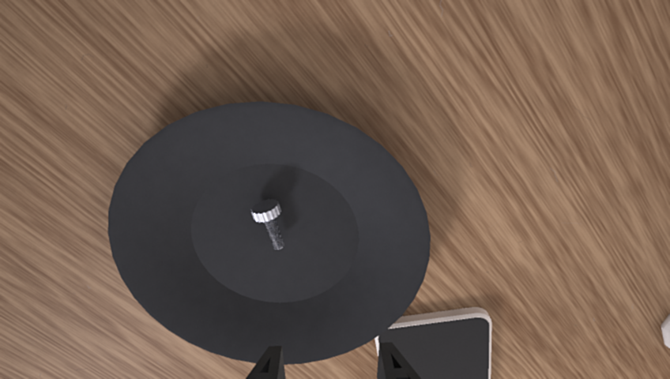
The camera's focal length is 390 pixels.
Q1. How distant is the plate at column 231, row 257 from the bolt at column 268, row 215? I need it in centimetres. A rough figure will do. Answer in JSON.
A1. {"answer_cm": 5}

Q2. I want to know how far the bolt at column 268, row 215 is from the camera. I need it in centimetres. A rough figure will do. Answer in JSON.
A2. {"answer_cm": 20}

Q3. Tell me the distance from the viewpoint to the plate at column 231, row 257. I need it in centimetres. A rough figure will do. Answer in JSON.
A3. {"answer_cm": 22}

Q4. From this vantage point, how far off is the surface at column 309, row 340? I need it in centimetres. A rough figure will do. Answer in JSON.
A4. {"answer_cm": 24}

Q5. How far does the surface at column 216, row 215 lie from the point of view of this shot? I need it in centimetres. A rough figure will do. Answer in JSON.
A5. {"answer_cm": 21}

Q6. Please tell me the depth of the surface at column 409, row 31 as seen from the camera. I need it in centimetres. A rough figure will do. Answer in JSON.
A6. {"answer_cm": 17}

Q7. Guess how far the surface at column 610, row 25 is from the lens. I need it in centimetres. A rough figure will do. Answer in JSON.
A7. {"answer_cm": 17}

